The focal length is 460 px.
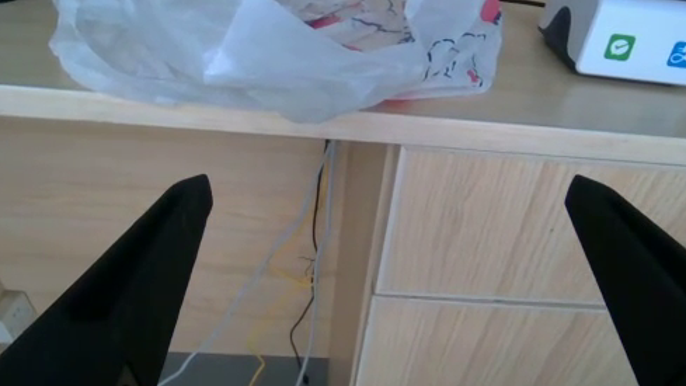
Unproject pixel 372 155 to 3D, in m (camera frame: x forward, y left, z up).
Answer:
(0.352, -0.022, 0.029)

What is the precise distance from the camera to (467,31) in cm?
28.4

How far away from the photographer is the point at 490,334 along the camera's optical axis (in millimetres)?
417

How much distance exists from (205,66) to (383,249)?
189 millimetres

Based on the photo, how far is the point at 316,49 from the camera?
0.240 m

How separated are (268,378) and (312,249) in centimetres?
38.0

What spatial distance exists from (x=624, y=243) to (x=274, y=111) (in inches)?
7.95

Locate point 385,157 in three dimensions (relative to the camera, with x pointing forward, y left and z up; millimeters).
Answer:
(306, -28, 23)

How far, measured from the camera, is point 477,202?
31.7 centimetres

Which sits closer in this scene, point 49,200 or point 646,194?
point 646,194

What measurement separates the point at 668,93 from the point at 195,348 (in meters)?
1.105

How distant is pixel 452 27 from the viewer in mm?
285

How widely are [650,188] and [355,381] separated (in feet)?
1.050

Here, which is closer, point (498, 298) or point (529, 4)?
point (498, 298)

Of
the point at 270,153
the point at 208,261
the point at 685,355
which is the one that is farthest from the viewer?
the point at 208,261

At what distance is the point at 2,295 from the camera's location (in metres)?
0.974

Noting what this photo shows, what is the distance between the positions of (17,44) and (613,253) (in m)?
0.374

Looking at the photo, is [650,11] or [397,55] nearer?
[397,55]

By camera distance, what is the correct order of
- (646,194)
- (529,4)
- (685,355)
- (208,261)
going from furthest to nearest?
(208,261)
(529,4)
(646,194)
(685,355)

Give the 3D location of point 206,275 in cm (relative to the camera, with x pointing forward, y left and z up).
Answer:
(96.5, 29.1, -17.7)

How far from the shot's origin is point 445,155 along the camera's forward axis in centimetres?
29.2

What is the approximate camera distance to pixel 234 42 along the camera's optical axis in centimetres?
23.8

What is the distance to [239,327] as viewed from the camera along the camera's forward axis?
3.497ft
